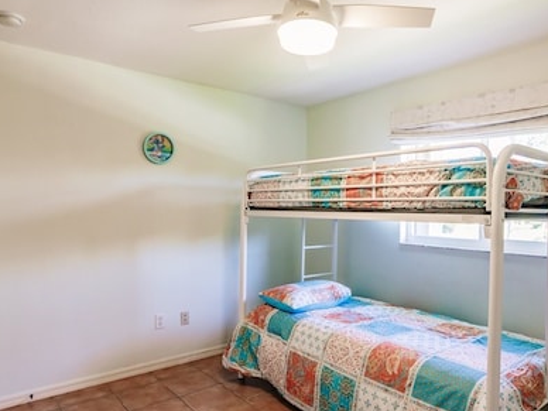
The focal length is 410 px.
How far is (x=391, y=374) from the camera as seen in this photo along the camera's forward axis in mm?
1973

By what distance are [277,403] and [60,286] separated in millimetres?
1686

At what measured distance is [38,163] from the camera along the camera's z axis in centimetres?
287

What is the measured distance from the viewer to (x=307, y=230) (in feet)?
13.3

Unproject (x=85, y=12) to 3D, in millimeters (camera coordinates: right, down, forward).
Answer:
(-988, -1019, 2299)

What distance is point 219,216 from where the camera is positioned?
11.9ft

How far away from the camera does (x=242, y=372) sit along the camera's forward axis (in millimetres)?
2925

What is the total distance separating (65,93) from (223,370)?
7.60 feet

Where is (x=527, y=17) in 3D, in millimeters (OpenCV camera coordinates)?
(1359, -1002, 2145)

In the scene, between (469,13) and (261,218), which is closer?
(469,13)

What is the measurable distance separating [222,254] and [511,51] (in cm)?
265

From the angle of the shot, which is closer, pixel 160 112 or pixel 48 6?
pixel 48 6

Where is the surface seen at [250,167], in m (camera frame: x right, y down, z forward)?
(-0.20, -0.35, 3.84)

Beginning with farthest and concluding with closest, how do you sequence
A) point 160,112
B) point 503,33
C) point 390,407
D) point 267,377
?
point 160,112
point 267,377
point 503,33
point 390,407

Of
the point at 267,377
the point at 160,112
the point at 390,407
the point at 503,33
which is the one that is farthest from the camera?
the point at 160,112

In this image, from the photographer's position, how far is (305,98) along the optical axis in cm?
387

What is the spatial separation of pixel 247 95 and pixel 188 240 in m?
1.43

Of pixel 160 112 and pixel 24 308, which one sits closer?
pixel 24 308

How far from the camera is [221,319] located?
143 inches

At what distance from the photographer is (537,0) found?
197cm

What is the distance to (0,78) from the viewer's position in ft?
9.03

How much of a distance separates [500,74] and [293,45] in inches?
64.6

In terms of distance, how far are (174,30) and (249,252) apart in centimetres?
198
